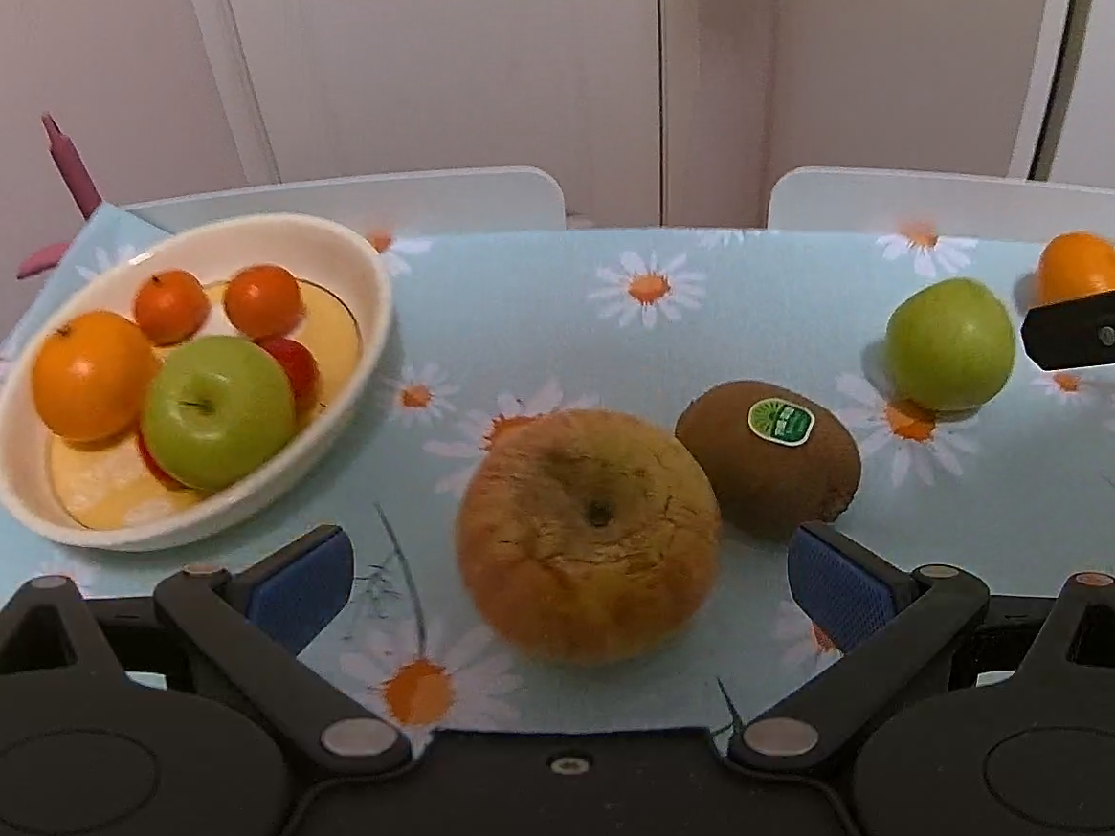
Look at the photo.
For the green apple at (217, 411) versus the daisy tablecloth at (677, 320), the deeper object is the daisy tablecloth.
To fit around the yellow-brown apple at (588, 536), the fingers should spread 6.8 cm.
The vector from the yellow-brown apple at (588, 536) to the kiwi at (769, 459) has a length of 7.0 cm.
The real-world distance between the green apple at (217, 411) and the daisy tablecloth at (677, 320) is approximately 19.2 cm.
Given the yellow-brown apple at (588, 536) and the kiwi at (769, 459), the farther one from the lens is the kiwi.
